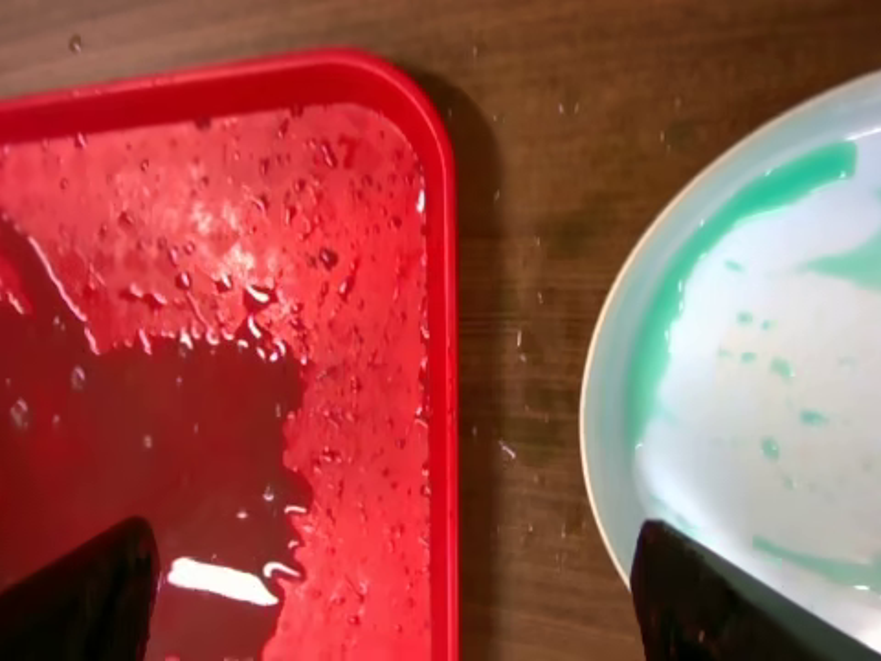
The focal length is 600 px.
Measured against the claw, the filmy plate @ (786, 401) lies right.
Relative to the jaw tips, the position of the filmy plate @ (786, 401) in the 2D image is higher.
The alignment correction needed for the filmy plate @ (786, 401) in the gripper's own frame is 4.6 inches right and 0.8 inches down.
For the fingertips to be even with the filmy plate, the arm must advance 3.1 inches.
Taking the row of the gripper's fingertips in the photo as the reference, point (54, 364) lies above it.
